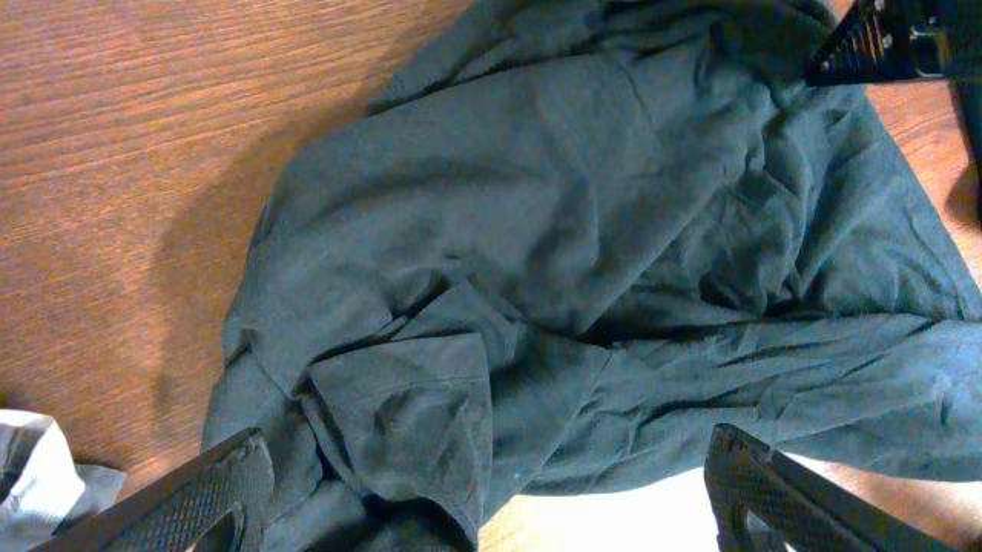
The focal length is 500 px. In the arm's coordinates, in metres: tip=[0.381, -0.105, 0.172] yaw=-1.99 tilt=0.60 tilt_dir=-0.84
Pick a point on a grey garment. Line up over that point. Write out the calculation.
Grey garment: at (611, 253)
Spot straight below the gripper: (402, 371)
Error right in the image ≈ 0.123 m
Error up in the image ≈ 0.067 m
Image right, in the arm's axes = (cos(yaw), sin(yaw)) = (cos(-1.99), sin(-1.99)) = (-0.407, -0.913)
Image up, in the arm's axes = (-sin(yaw), cos(yaw)) = (0.913, -0.407)
Move = error right · image right + error up · image up = 0.123 · (-0.407, -0.913) + 0.067 · (0.913, -0.407) = (0.011, -0.140) m
Goal = tip + move = (0.381, -0.105) + (0.011, -0.140) = (0.392, -0.245) m
Length of the move = √(0.011² + (-0.140)²) = 0.140 m
Lined up before moving (within 0.02 m)? 0.140 ≥ 0.02, so no
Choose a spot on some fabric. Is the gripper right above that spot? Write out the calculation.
Fabric: at (56, 491)
Spot straight below the gripper: (402, 371)
Error right in the image ≈ -0.137 m
Error up in the image ≈ -0.045 m
Image right, in the arm's axes = (cos(yaw), sin(yaw)) = (cos(-1.99), sin(-1.99)) = (-0.407, -0.913)
Image up, in the arm's axes = (-sin(yaw), cos(yaw)) = (0.913, -0.407)
Move = error right · image right + error up · image up = -0.137 · (-0.407, -0.913) + (-0.045) · (0.913, -0.407) = (0.015, 0.143) m
Goal = tip + move = (0.381, -0.105) + (0.015, 0.143) = (0.396, 0.038) m
Length of the move = √(0.015² + 0.143²) = 0.144 m
Lined up (within 0.02 m)? 0.144 ≥ 0.02, so no
